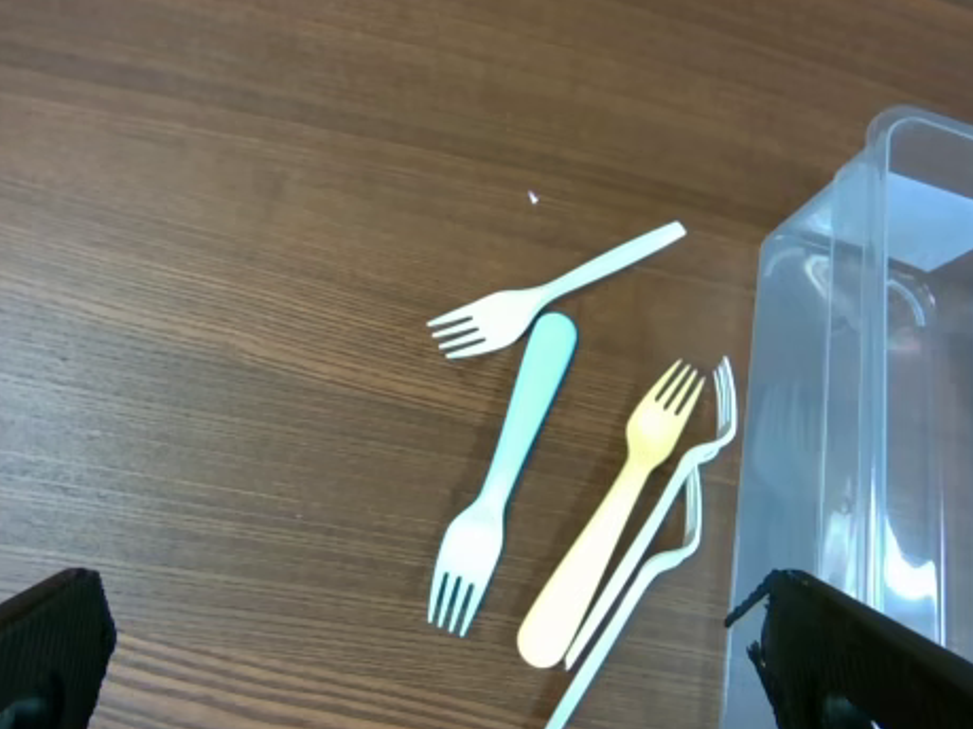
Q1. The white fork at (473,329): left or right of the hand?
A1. right

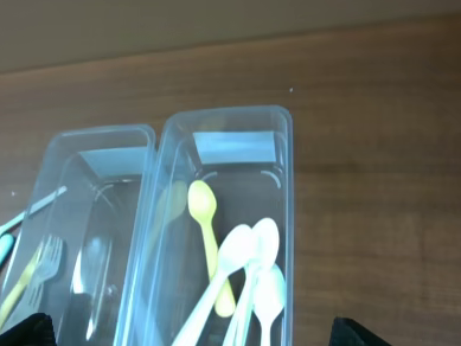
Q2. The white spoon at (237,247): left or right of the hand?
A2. right

